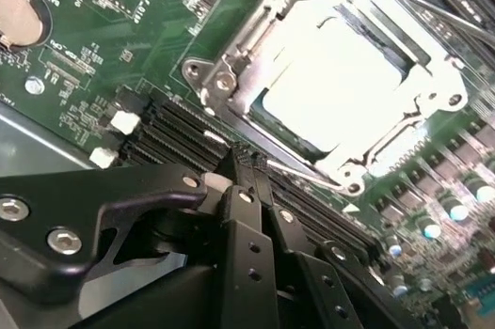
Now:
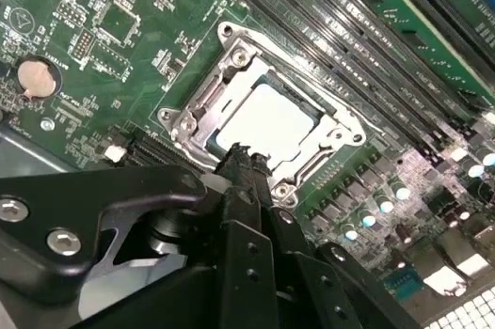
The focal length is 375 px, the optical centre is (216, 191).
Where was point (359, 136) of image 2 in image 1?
[459, 97]
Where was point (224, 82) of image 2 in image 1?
[278, 17]
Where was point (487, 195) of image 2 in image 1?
out of view
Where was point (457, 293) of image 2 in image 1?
out of view
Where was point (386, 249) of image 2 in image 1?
[472, 249]
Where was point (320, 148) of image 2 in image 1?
[404, 115]
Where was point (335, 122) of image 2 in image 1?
[428, 77]
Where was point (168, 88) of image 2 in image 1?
[198, 31]
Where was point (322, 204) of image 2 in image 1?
[396, 191]
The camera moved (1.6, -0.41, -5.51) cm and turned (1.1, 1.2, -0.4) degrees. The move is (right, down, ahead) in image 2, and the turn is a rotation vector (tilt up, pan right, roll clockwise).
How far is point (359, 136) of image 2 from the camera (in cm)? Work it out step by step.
Match in image 1: (459, 97)
Lens distortion: small
With the camera's turn undone = (459, 97) rotated by (-1.1, -1.2, 0.4) degrees = (448, 107)
Parallax in x = 448 - 359 = 89 px
Pixels from centre = 448 - 216 = 232 px
Depth = (focal length · move right - pixels from centre · move ahead) / parallax = (375 · 1.6 - 232 · (-5.51)) / 89 = (600 - (-1278.32)) / 89 = 1878.32 / 89 = 21.1 cm
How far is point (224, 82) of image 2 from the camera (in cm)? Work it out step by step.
Match in image 1: (278, 17)
Lens distortion: small
With the camera's turn undone = (278, 17) rotated by (-1.1, -1.2, 0.4) degrees = (271, 27)
Parallax in y = 27 - 82 = -55 px
Pixels from centre = 27 - 191 = -164 px
Depth = (focal length · move down - pixels from centre · move ahead) / parallax = (375 · (-0.41) - (-164) · (-5.51)) / (-55) = (-153.75 - 903.64) / (-55) = -1057.39 / (-55) = 19.2 cm
